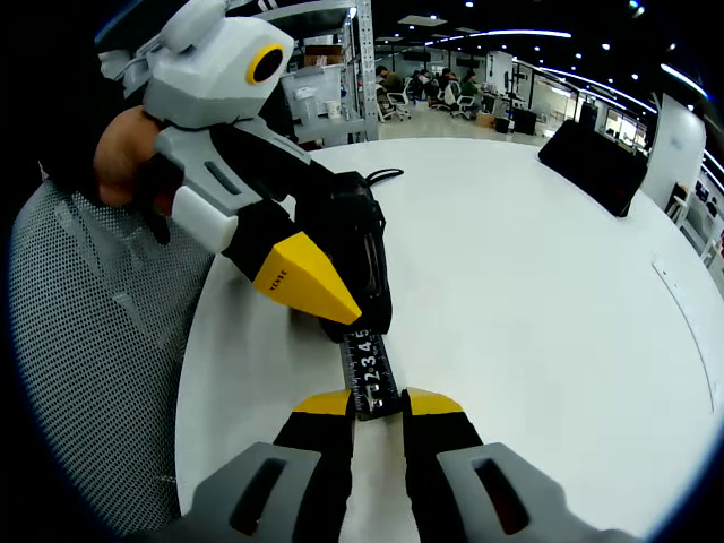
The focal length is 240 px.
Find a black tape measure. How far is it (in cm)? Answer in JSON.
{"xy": [368, 372], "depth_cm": 11.8}
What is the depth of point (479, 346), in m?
0.140
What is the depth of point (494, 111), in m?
3.180
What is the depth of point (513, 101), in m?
3.031
